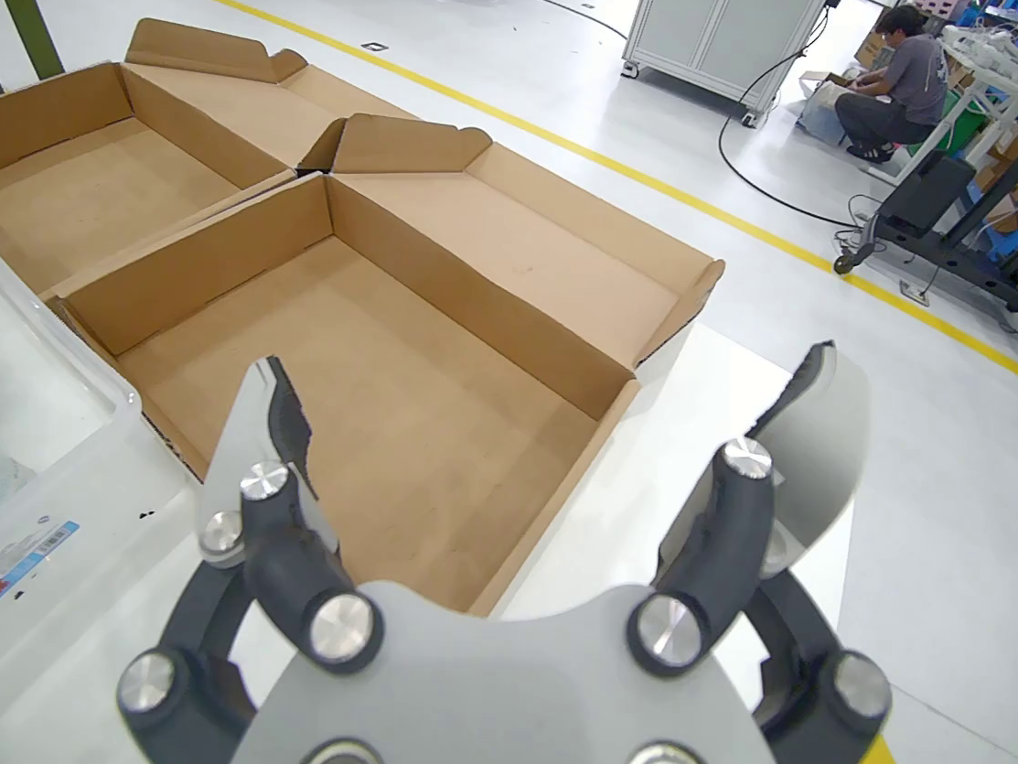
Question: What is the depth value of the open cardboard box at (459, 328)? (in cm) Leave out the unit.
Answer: 39.3

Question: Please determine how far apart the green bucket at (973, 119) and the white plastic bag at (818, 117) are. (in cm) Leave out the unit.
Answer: 72.0

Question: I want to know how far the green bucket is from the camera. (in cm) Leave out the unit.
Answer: 183.0

